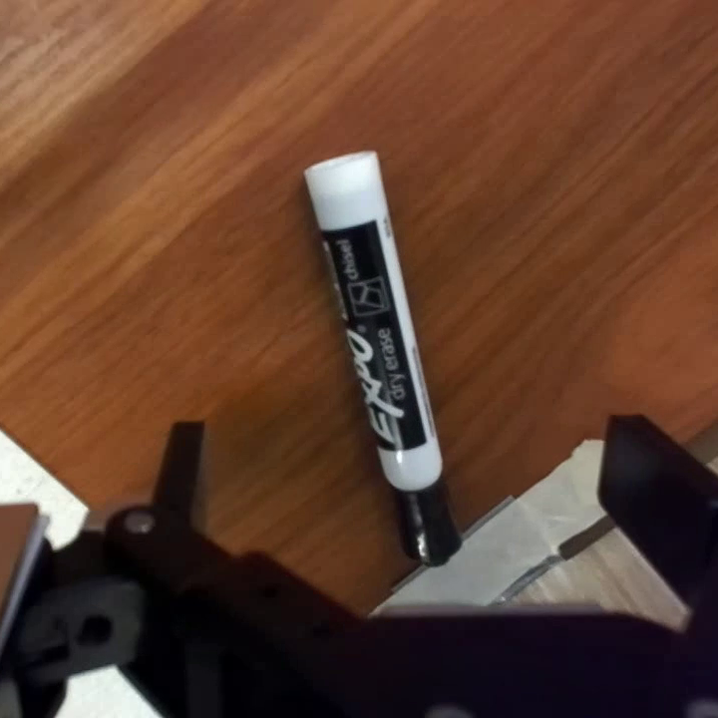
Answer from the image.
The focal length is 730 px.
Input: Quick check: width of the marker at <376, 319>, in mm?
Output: Around 18 mm, I'd say.
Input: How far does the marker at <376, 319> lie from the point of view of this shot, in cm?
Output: The depth is 18.7 cm.
